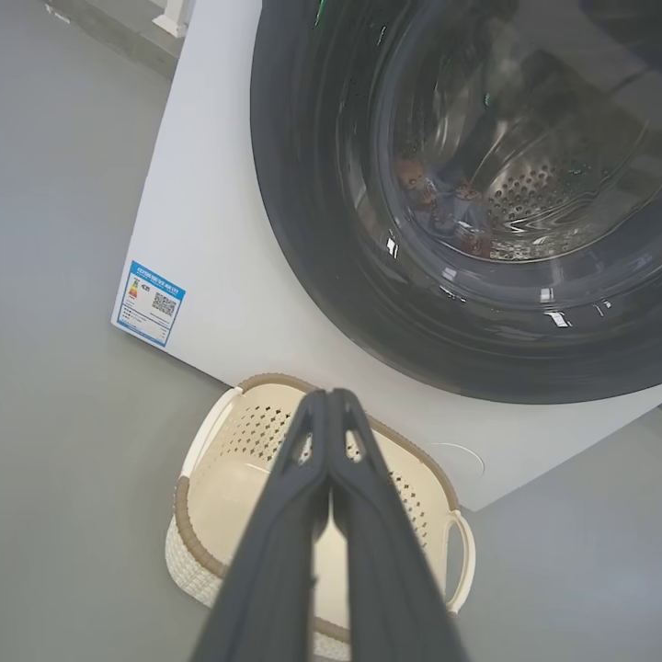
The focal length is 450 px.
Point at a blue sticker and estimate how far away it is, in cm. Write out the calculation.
Location: (153, 302)
Opposite edges: (120, 294), (175, 315)
Size in the image = sqrt((175 - 120)**2 + (315 - 294)**2) = 59 px
Physical size ~ 7.1 cm
Depth = focal length * physical size / size in the image = 450 * 7.1 / 59 = 54.2 cm
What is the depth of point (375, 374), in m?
0.526
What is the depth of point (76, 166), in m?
0.714
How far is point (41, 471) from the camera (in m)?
0.439
